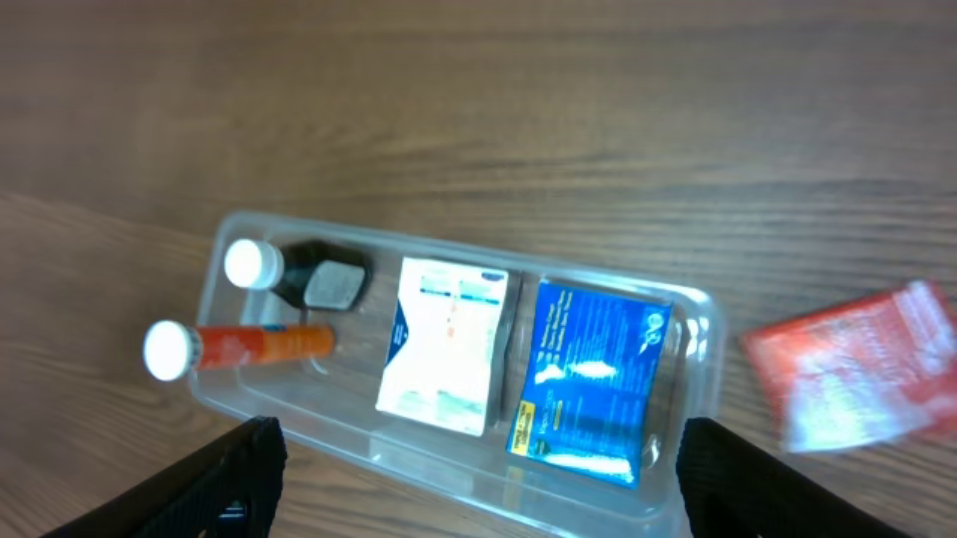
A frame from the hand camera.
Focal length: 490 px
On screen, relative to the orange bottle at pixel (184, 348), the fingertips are lower.
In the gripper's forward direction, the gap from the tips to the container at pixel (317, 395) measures 10 inches.
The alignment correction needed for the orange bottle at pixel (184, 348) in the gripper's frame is 7 inches to the left and 3 inches down.
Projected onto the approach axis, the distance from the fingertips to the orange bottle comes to 6 inches.
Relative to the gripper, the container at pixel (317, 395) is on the left.
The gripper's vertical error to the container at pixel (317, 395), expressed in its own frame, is 8 inches down.
